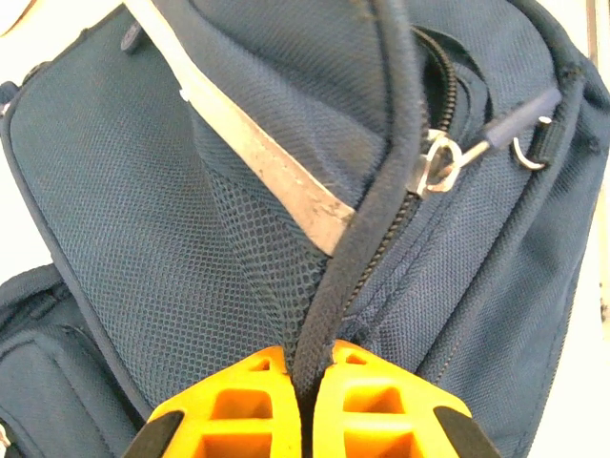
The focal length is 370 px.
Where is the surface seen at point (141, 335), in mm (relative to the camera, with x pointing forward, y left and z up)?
(129, 55, -37)

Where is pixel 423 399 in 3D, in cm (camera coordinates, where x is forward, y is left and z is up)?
(6.5, -2.1, -3.0)

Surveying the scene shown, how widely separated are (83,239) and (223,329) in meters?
0.068

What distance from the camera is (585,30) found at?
0.277 m

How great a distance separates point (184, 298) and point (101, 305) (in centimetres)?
3.3

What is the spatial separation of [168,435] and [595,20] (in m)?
0.378

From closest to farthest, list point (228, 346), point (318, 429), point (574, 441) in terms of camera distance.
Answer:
point (318, 429) → point (228, 346) → point (574, 441)

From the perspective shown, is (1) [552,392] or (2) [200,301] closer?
(2) [200,301]

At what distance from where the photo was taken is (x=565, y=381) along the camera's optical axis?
7.43 inches

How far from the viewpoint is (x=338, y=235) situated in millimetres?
79

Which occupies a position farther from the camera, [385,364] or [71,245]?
[71,245]

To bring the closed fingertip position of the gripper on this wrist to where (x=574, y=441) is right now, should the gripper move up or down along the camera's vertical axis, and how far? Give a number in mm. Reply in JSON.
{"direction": "down", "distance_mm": 67}

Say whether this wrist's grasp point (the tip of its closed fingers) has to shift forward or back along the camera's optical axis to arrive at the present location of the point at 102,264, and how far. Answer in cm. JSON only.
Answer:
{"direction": "forward", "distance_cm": 4.6}

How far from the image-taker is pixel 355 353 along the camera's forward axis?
3.29 inches

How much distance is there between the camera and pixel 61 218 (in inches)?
5.85

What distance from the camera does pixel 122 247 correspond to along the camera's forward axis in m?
0.139

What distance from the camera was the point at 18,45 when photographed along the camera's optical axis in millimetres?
367

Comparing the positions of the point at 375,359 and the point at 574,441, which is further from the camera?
the point at 574,441

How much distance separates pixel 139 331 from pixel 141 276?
1.9 cm

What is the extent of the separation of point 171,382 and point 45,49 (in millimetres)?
387

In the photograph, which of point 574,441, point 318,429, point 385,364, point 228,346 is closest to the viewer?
point 318,429

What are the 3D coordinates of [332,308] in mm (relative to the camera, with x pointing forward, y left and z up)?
(79, -6, -17)

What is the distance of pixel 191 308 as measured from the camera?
0.128 meters

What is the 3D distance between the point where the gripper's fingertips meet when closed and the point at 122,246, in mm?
88

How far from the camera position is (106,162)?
0.504 feet

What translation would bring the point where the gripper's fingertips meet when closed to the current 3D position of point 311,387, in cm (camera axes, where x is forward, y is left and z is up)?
(-2.3, 0.0, 0.5)
